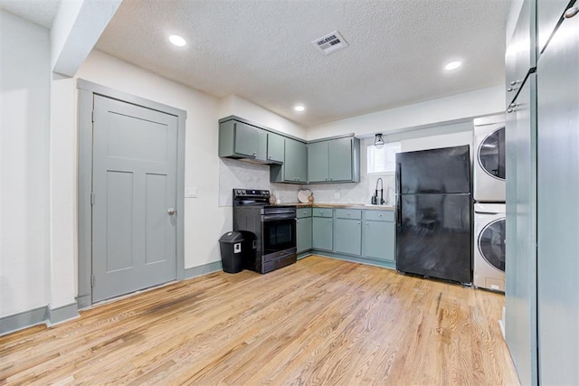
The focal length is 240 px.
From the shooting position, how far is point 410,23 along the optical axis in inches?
78.2

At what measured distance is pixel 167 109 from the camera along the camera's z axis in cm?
291

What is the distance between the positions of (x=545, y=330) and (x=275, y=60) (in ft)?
9.09

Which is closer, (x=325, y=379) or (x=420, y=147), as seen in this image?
(x=325, y=379)

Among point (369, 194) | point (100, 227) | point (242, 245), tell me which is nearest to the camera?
point (100, 227)

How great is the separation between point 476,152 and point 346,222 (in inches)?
79.2

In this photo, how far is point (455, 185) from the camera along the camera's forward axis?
3.01 meters

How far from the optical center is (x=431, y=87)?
3.11 meters

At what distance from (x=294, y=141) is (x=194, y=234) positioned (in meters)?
2.40

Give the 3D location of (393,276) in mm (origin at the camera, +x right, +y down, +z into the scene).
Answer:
(1434, 1142, 3303)

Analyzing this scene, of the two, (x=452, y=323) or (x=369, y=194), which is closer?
(x=452, y=323)

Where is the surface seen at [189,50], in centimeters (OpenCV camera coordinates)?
(-98, -141, 237)

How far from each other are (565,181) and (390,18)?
5.84 feet

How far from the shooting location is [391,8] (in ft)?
6.01

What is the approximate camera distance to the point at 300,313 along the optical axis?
2223 mm

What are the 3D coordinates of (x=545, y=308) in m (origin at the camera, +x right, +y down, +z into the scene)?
(1.04, 0.47, 0.98)

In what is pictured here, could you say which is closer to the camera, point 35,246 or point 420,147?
point 35,246

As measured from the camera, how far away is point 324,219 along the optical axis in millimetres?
4336

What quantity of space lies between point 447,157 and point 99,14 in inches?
142

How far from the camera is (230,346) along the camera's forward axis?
172 centimetres

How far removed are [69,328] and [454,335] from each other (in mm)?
3049

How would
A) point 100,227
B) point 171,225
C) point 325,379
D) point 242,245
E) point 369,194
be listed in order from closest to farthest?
point 325,379 → point 100,227 → point 171,225 → point 242,245 → point 369,194

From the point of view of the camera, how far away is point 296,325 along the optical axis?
2.01 metres
